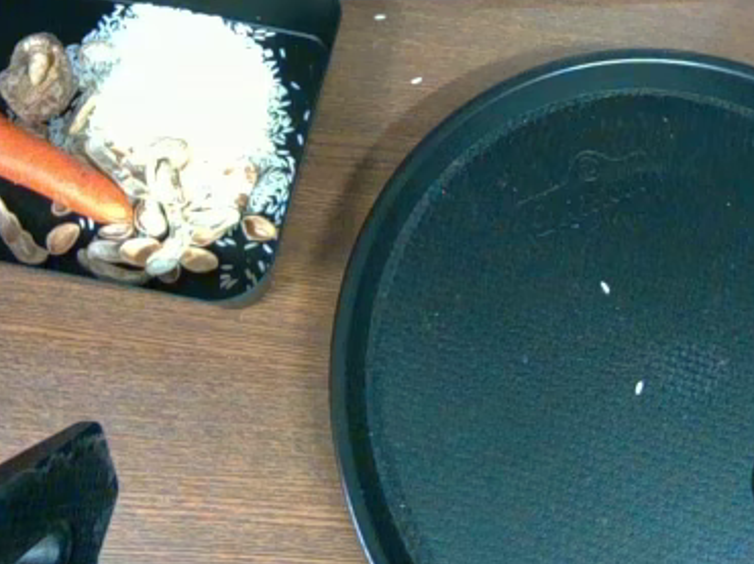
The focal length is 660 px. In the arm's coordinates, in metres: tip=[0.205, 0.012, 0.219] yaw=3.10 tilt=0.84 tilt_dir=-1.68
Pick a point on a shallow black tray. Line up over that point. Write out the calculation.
Shallow black tray: at (657, 227)
Where the gripper would land: (398, 478)
Offset right in the image ~ 0.138 m
Offset up in the image ~ 0.131 m
Image right, in the arm's axes = (cos(yaw), sin(yaw)) = (cos(3.10), sin(3.10)) = (-0.999, 0.042)
Image up, in the arm's axes = (-sin(yaw), cos(yaw)) = (-0.042, -0.999)
Move = offset right * image right + offset up * image up = 0.138 * (-0.999, 0.042) + 0.131 * (-0.042, -0.999) = (-0.143, -0.125) m
Goal = tip + move = (0.205, 0.012) + (-0.143, -0.125) = (0.062, -0.113) m
Distance to move = sqrt((-0.143)**2 + (-0.125)**2) = 0.190 m
Lined up to begin with (within 0.02 m)? 0.190 >= 0.02, so no
